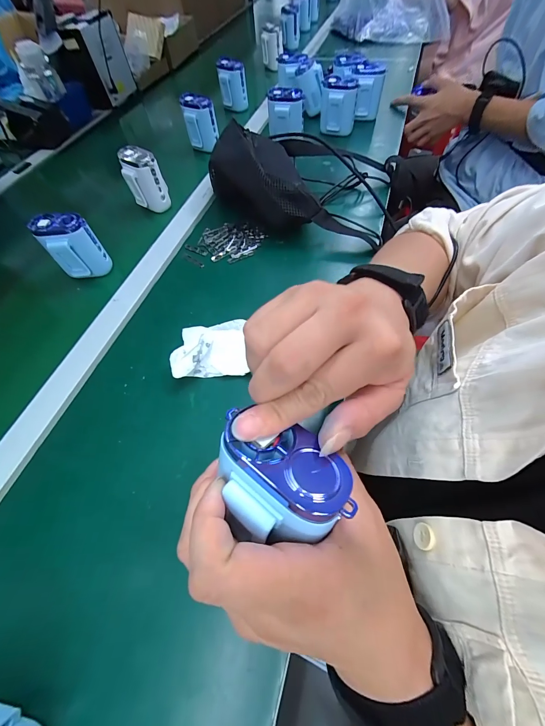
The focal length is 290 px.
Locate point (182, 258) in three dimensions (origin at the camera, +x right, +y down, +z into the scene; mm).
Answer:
(-140, -161, 451)

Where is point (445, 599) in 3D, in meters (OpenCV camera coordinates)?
(0.096, 0.131, 0.161)

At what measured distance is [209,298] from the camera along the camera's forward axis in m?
0.407

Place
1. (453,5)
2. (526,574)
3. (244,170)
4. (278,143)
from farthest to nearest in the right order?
(453,5) > (278,143) > (244,170) > (526,574)

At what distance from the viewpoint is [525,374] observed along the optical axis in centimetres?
16.2

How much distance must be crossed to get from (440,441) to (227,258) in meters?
0.372

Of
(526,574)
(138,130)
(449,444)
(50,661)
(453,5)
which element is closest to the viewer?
(526,574)

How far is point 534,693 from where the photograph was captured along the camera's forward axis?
0.125 m

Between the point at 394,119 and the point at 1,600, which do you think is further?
the point at 394,119

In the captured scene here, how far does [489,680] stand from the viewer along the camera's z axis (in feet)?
0.441

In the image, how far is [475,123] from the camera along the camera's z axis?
61.6cm

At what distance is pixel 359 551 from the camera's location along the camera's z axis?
12.9 cm

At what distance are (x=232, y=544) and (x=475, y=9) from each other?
180.5cm

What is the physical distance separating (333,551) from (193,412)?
0.225m

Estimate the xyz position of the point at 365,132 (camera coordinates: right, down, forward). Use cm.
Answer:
(21.3, -52.8, 66.7)

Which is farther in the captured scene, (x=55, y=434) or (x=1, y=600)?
(x=55, y=434)

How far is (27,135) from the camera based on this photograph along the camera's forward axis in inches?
26.35

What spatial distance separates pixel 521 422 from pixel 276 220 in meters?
0.382

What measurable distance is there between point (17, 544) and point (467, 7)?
6.108 feet

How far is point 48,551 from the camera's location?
0.262 meters

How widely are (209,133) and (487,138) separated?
0.596 meters

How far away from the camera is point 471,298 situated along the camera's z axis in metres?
0.232

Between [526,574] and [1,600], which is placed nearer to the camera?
[526,574]
